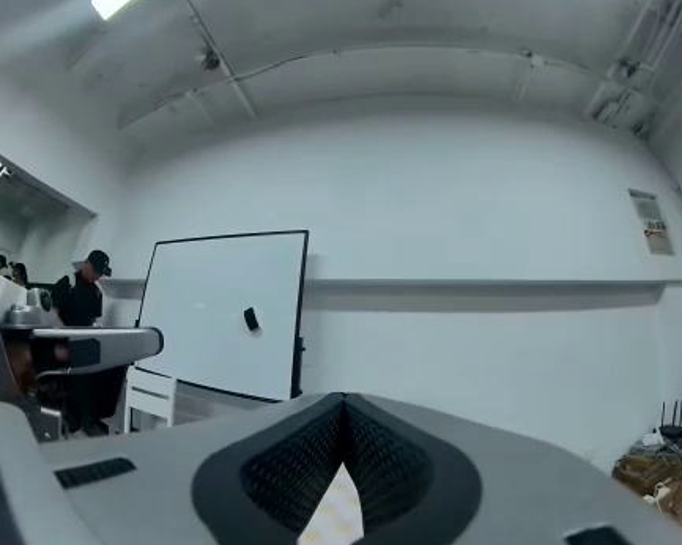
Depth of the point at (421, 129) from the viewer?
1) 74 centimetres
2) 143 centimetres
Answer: 2
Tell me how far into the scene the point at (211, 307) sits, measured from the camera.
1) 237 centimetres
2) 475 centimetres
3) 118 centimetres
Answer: 3
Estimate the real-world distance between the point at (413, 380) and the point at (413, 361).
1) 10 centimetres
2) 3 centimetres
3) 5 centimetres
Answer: 1
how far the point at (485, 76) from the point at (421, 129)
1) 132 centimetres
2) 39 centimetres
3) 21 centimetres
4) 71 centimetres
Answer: 4
